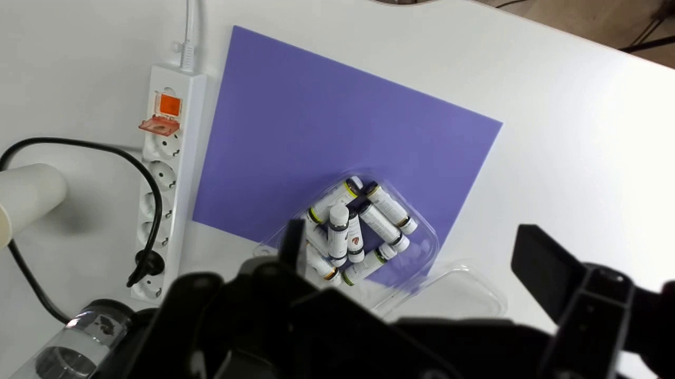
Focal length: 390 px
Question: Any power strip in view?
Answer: Yep

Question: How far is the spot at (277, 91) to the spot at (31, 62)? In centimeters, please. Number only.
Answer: 29.8

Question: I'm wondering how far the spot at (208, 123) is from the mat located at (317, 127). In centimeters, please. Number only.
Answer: 13.5

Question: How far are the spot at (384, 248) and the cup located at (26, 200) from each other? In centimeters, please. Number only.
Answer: 43.1

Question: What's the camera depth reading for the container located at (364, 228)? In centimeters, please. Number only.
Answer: 51.2

